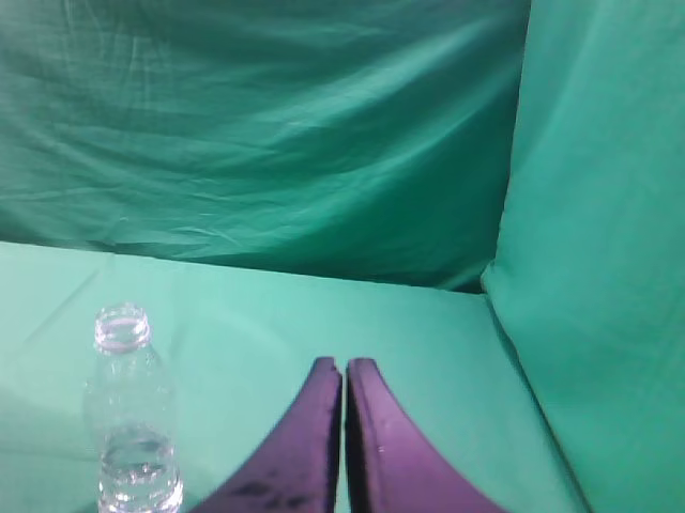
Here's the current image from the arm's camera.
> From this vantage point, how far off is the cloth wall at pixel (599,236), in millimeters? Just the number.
421
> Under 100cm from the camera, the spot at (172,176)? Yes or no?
yes
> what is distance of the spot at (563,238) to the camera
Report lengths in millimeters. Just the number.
483
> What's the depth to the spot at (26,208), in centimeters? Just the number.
73.9
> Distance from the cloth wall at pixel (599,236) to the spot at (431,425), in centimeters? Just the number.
22.1
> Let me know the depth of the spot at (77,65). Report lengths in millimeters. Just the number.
669
